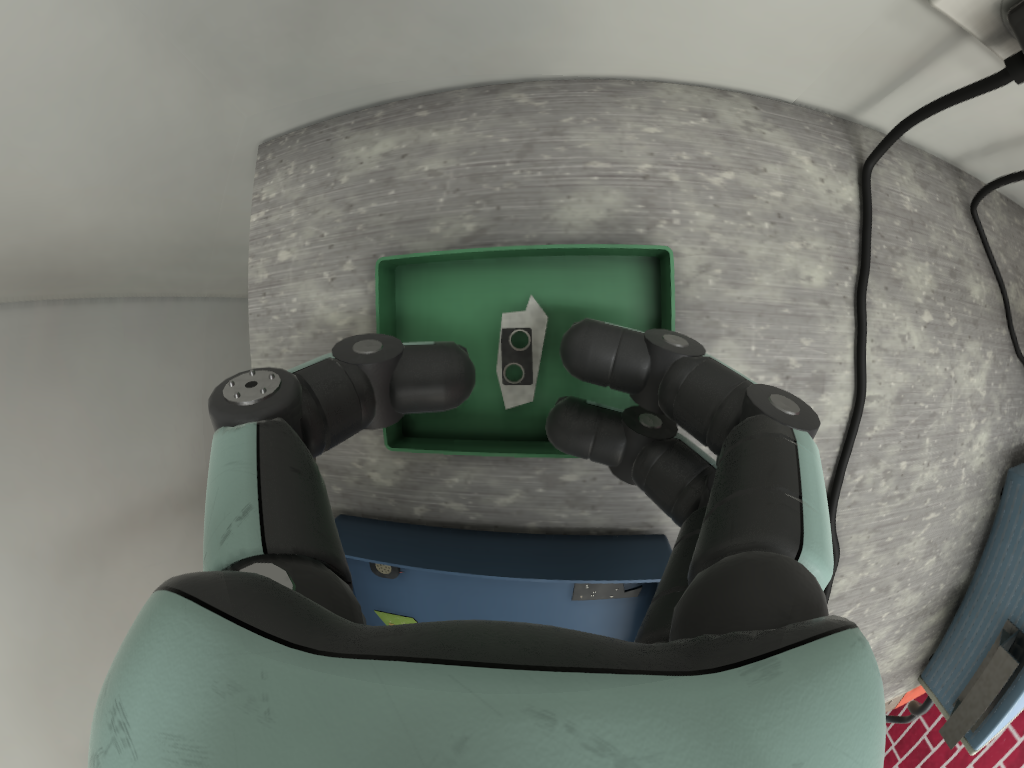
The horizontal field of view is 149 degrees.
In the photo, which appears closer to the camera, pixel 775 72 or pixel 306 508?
pixel 306 508

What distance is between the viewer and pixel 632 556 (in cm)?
16.9

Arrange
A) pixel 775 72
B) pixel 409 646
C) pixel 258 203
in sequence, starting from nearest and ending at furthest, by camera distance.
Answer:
pixel 409 646 → pixel 775 72 → pixel 258 203

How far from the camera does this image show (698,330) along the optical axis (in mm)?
169

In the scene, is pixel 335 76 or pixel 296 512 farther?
pixel 335 76

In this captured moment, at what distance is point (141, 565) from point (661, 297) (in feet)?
3.861

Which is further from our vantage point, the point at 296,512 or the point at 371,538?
the point at 371,538

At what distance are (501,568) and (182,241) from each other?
515mm

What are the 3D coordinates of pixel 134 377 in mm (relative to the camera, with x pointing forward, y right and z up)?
(640, -907, 16)

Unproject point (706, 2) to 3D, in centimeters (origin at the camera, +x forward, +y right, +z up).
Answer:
(8.7, 7.5, 14.7)

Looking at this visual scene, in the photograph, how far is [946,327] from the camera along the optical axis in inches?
5.48

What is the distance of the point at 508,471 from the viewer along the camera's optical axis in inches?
7.60

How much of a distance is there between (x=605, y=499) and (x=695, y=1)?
0.229 meters

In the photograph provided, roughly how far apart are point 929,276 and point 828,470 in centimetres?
14.3

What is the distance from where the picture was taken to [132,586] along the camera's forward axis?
0.546 meters

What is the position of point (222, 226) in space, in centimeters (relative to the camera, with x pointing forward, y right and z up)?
(33.6, -32.6, 17.7)

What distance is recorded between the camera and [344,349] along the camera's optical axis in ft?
0.386

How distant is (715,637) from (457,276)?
0.173 m

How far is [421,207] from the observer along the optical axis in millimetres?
179

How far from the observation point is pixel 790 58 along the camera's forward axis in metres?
0.105

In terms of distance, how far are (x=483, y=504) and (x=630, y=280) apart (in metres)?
0.132

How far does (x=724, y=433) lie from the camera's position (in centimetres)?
9.2

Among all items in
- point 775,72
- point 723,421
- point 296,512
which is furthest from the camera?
point 775,72
